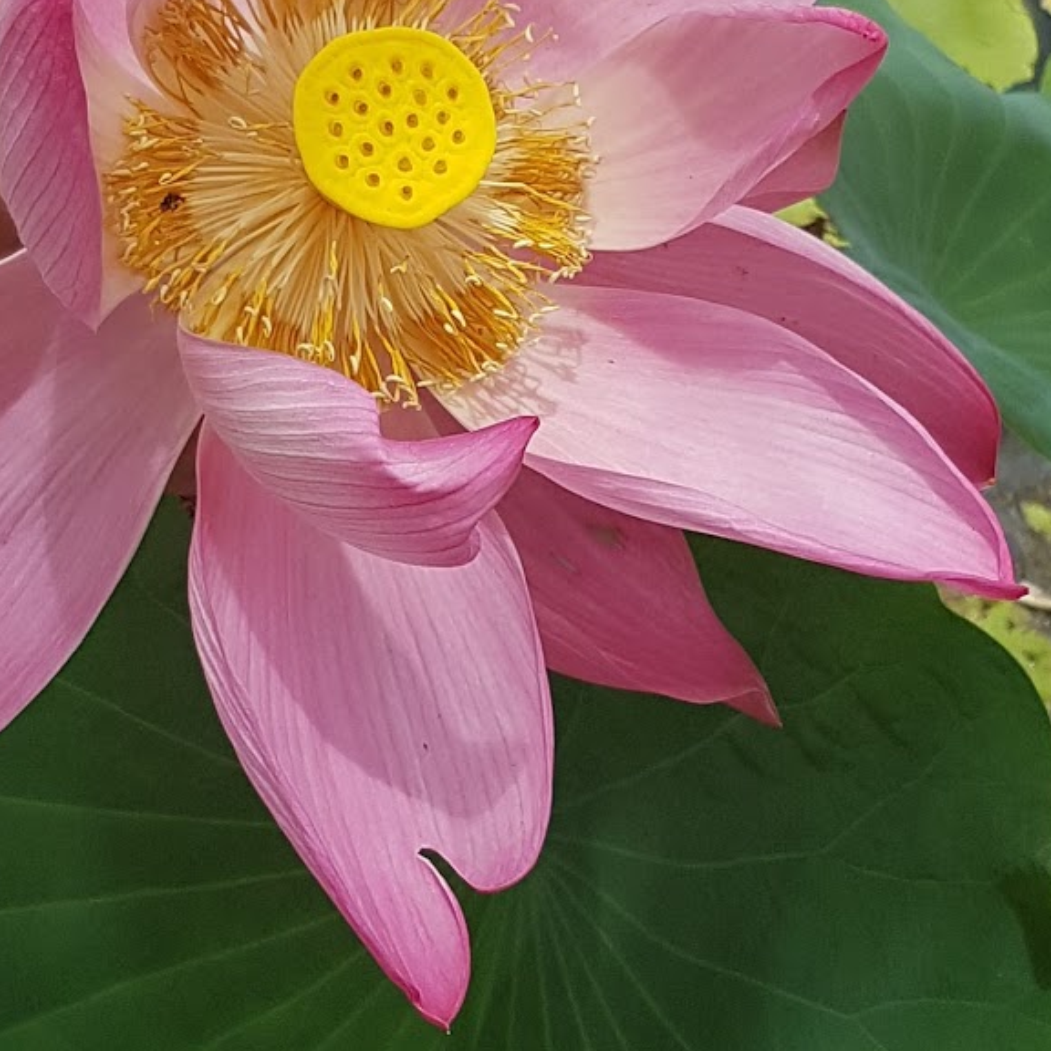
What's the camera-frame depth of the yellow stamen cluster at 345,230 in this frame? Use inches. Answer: 15.1 in
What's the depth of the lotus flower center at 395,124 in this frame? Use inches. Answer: 14.6 in
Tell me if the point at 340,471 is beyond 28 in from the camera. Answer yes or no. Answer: no
